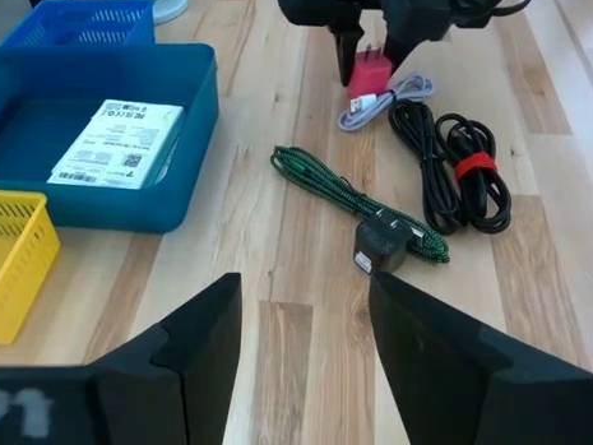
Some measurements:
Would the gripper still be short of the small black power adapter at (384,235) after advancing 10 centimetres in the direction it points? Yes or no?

yes

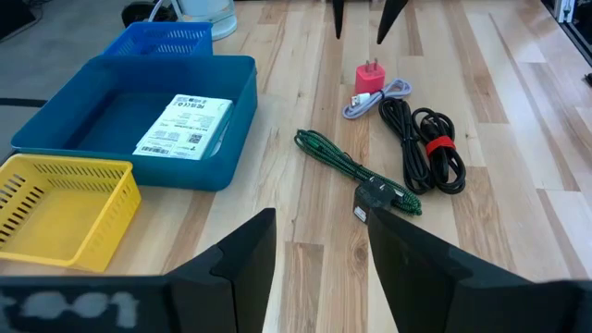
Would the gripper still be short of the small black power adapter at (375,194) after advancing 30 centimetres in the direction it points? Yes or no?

no

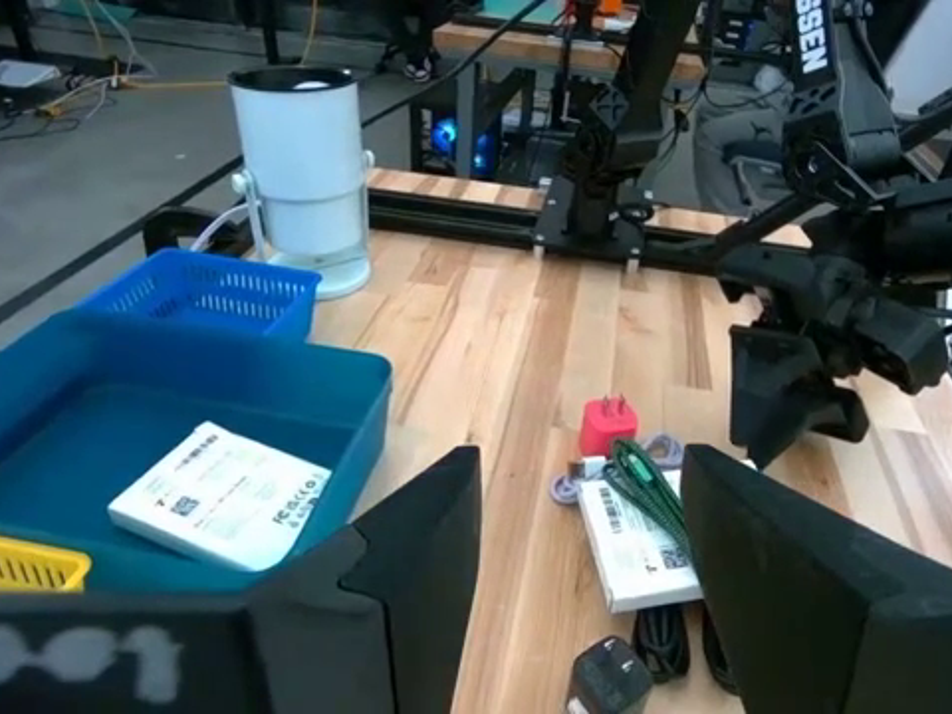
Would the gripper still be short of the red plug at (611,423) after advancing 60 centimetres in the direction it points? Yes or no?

no

